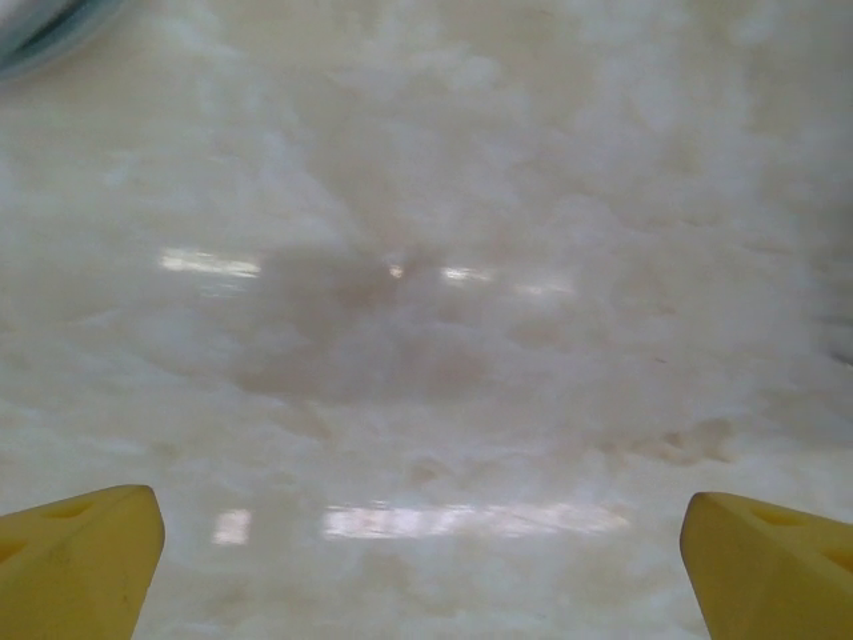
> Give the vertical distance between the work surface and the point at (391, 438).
The point at (391, 438) is 0.0 cm above the work surface.
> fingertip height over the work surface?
To bring its tips level with the work surface, the hand must descend 15.2 cm.
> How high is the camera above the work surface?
The lens's height over the work surface is 23.6 cm.
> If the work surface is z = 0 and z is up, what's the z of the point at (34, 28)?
Measured up from the work surface, the point at (34, 28) is at 3.6 cm.
